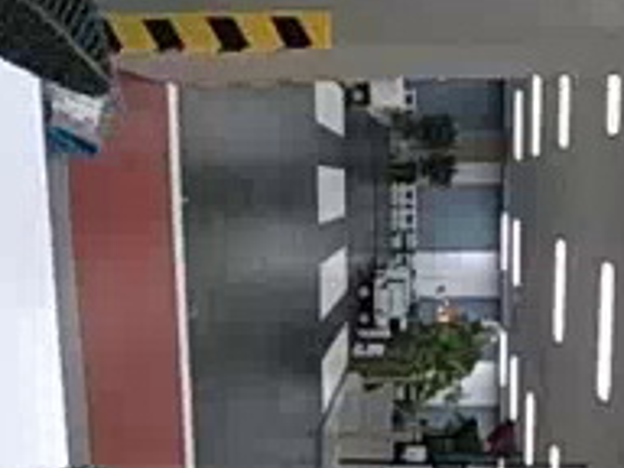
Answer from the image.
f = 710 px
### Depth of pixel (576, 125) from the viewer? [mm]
7821 mm.

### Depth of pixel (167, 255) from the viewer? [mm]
3097 mm.

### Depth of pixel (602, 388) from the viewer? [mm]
6240 mm.

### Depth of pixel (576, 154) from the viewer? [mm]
7800 mm.

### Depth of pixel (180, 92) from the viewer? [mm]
3280 mm.

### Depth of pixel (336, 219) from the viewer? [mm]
7852 mm.

